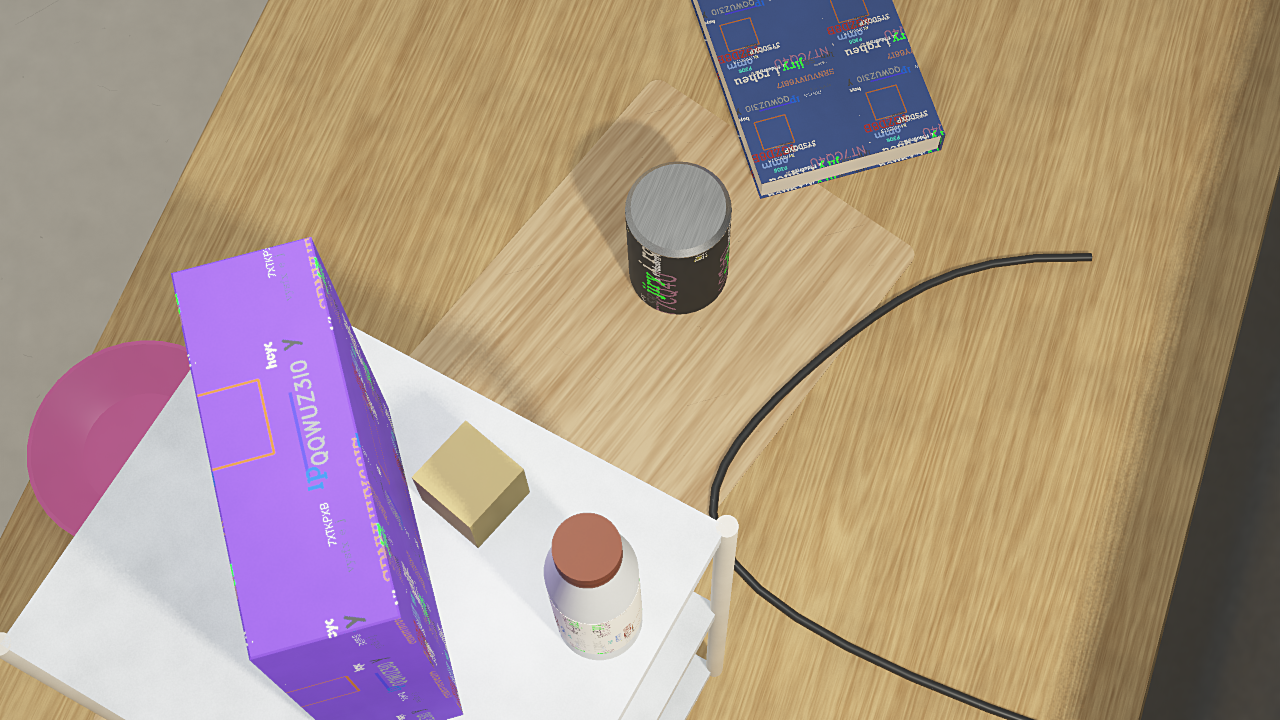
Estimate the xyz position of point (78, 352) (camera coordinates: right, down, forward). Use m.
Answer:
(-0.688, -0.009, 2.184)

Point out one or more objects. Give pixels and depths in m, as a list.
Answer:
- cube [471,483]: 0.862 m

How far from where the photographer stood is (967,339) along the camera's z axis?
1.310 metres

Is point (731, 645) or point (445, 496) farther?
point (731, 645)

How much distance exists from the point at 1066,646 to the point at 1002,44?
477 millimetres

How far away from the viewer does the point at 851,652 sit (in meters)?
1.222

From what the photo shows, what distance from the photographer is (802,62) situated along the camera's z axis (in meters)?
1.366

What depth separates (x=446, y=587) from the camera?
884mm

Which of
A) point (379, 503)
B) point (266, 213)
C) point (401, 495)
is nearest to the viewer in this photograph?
point (379, 503)

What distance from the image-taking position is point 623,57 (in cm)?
140.2

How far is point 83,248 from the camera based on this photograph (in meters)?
2.235

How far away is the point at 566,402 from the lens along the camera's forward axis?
51.08 inches

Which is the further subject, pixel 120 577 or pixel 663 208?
pixel 663 208

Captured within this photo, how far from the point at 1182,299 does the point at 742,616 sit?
406 millimetres

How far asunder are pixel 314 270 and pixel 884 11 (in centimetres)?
77.3

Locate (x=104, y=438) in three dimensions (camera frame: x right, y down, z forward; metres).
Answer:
(-0.388, 0.057, 1.292)

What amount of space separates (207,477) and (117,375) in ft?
1.403

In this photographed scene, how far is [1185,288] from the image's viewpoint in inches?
52.00
